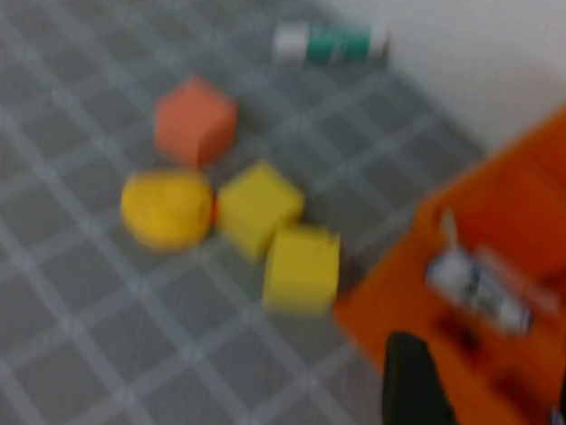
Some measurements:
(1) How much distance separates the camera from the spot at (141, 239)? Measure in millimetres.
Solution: 307
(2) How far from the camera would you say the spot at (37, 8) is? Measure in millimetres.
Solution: 373
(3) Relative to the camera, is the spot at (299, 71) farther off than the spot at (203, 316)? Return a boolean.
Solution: True
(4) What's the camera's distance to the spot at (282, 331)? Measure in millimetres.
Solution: 294
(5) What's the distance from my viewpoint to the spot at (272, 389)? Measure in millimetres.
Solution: 280
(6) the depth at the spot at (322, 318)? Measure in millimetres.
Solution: 304
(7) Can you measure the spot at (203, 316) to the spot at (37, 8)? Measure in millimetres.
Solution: 241
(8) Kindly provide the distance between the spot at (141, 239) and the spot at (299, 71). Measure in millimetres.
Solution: 166
